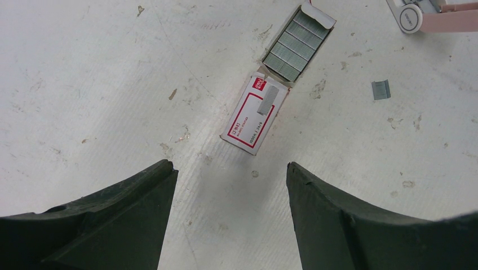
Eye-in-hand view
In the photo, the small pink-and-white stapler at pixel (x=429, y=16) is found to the right of the gripper.
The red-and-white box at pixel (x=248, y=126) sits 68 mm from the gripper's fingertips.
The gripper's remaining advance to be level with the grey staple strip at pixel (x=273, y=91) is 86 mm.
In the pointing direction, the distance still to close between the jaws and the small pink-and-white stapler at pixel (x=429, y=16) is 135 mm.
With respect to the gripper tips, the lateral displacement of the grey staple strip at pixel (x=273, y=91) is 35 mm right.
